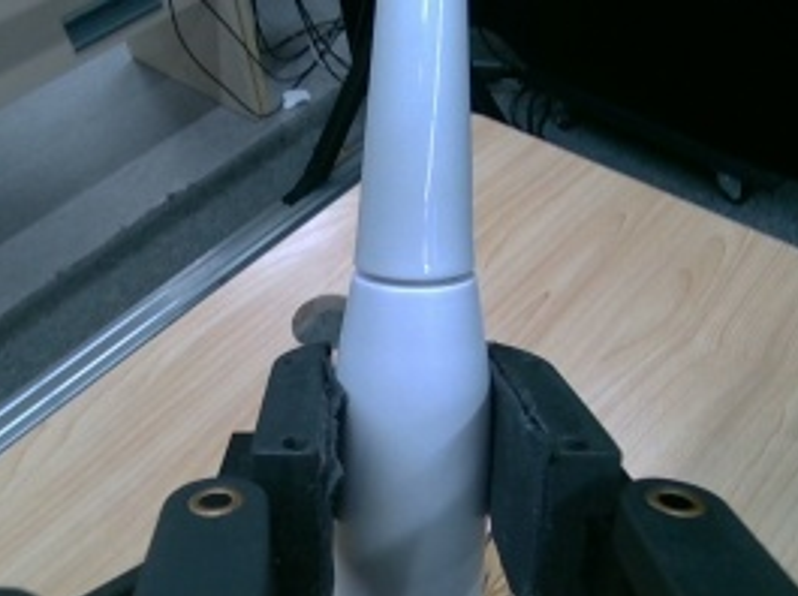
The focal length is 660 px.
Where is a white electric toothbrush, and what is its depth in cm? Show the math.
Position in the image: (414, 338)
Edges: (338, 360), (486, 362)
Size in pixels = √((486 - 338)² + (362 - 360)²) = 148 px
Physical size ≈ 2.1 cm
Distance = focal length × physical size / size in pixels = 660 × 2.1 / 148 = 9.4 cm
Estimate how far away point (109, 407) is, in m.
0.422
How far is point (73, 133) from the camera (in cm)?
169.4
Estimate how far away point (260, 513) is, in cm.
6.9
